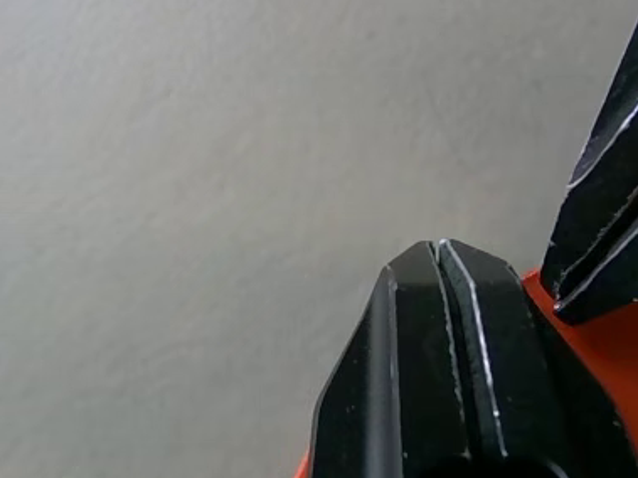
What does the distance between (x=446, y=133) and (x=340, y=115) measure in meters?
0.02

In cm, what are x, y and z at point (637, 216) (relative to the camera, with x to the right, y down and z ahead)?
(3.9, -0.3, 7.8)

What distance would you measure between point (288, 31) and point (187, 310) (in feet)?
0.18

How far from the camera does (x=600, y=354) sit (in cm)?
9.1

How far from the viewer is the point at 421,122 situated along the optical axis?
0.369ft

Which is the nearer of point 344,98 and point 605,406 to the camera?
point 605,406

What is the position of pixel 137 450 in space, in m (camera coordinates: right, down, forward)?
(-0.028, 0.033, 0.107)

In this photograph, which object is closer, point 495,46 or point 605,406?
point 605,406

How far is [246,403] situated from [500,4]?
3.20 inches

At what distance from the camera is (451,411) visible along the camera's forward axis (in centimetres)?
6.0

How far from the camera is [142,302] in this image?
0.12 meters

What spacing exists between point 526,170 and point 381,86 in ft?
0.10

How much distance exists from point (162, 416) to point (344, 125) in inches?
2.22

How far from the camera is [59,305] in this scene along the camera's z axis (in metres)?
0.12

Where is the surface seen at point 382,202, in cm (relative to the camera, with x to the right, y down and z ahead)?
(1.1, -0.6, 10.9)

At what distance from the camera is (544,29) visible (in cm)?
11.2

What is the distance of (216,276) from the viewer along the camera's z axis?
11.3cm

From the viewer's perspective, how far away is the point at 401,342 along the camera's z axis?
0.218 feet

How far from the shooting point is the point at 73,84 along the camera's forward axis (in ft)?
0.45

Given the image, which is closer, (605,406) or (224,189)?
(605,406)

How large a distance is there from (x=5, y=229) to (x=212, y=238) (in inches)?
1.65
